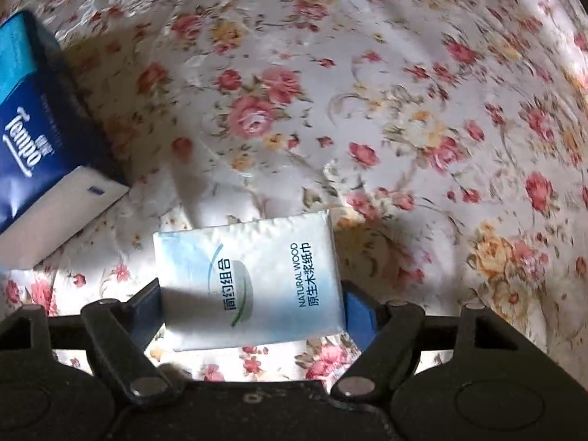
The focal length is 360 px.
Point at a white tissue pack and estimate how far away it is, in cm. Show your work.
Position in the image: (262, 280)
Opposite edges: (162, 294), (338, 271)
Apparent size = √((338 - 162)² + (294 - 271)²) = 177 px
Real size ≈ 6.0 cm
Depth = focal length × real size / apparent size = 360 × 6.0 / 177 = 12.2 cm
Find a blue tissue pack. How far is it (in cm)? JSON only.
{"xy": [33, 167], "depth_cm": 14.7}
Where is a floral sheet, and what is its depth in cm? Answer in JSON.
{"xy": [383, 56], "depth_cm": 20.6}
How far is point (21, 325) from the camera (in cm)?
6.9
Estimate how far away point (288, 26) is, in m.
0.222
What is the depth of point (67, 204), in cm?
16.6
